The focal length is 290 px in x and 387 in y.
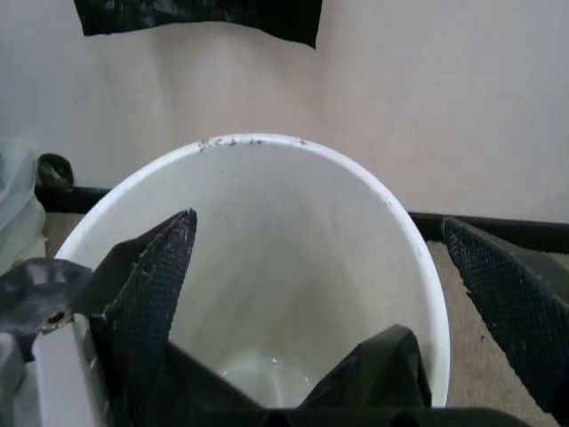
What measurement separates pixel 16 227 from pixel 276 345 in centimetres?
46.8

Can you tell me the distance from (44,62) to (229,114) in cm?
31.2

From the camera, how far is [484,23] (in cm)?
39.3

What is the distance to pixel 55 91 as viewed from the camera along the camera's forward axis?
1.636 ft

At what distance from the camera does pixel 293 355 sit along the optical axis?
0.353 m

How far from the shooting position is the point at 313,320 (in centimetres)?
33.1

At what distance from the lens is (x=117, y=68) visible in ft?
1.541

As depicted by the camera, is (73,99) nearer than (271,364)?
No

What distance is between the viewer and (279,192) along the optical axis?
0.295 m

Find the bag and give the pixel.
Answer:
(373, 374)

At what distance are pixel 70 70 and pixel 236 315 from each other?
0.425m

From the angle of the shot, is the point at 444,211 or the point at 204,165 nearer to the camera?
the point at 204,165

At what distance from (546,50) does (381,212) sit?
1.219 ft

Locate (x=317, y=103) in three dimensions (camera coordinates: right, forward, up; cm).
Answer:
(5.9, 46.9, 13.5)

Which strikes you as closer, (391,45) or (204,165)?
(204,165)

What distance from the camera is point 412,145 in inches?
19.30

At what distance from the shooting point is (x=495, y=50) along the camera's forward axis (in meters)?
0.407

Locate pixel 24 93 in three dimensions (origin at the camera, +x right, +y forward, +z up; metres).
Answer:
(-0.454, 0.507, 0.160)
